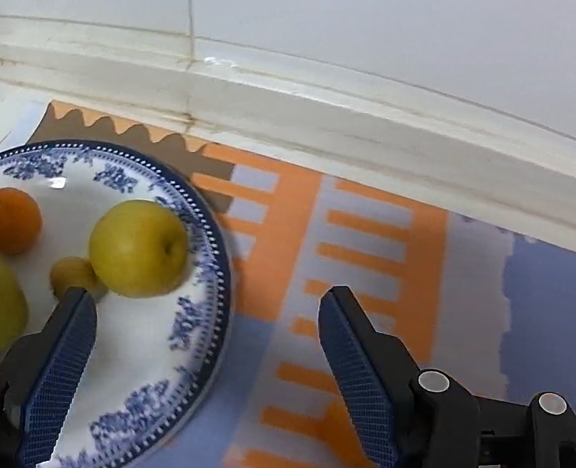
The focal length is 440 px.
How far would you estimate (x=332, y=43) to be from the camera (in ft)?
0.817

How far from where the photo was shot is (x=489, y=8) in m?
0.204

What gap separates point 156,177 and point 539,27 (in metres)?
0.245

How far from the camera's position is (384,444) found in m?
0.077

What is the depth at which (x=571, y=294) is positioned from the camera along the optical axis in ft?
0.819

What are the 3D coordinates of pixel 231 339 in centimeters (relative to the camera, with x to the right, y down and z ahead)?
(-2.7, 5.3, 21.6)

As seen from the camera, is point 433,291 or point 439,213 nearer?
point 433,291

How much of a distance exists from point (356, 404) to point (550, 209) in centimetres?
26.2

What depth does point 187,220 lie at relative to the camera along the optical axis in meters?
0.239

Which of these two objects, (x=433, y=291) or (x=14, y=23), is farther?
(x=14, y=23)

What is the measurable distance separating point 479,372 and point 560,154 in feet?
0.501

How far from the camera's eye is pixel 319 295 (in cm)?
23.5

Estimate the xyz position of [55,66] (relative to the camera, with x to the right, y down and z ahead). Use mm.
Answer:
(-180, -130, 292)

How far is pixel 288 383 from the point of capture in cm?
20.6

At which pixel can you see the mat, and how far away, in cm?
(416,327), 23.0 cm

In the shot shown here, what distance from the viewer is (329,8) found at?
230 millimetres

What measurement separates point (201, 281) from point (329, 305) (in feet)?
0.387

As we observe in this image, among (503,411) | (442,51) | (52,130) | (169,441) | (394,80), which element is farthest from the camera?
(52,130)
